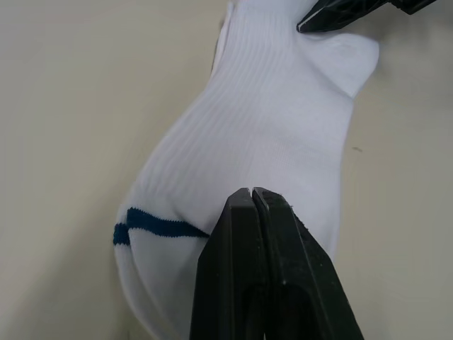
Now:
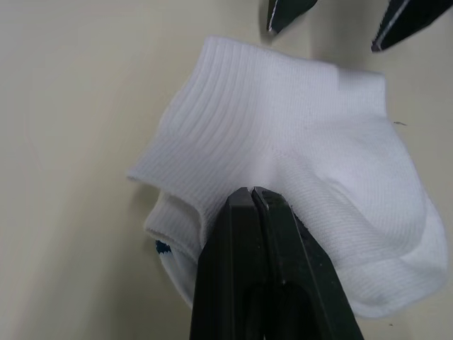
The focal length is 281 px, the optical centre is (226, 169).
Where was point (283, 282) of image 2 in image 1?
on the gripper
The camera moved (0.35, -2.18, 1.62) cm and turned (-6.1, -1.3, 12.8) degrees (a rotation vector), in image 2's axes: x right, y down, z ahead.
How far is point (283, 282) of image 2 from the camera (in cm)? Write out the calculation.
In image 1: it moves with the camera, so can't triangulate
Depth by eye ≈ 5.5 cm
